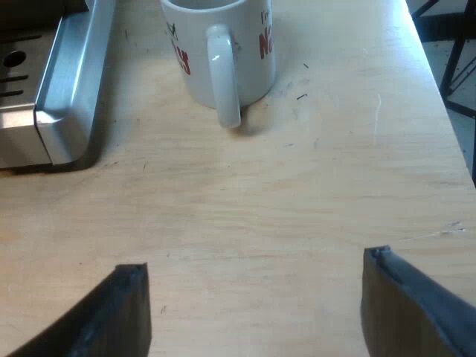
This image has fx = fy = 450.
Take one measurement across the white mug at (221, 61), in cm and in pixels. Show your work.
True size ≈ 7.5 cm
Edges: (179, 65), (274, 57)
Apparent size = sqrt((274 - 179)^2 + (65 - 57)^2) = 95 px
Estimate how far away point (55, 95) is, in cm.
33.1
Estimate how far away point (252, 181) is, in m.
0.334
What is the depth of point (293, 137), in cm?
35.3
